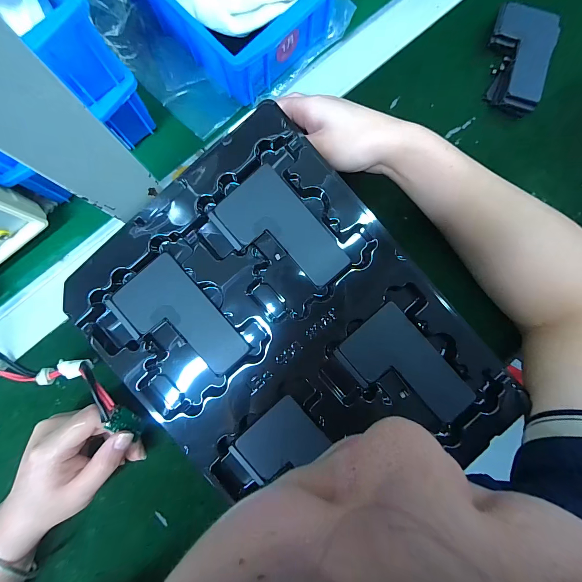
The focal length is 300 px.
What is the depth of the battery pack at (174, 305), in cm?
22.1
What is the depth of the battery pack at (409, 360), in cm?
22.6
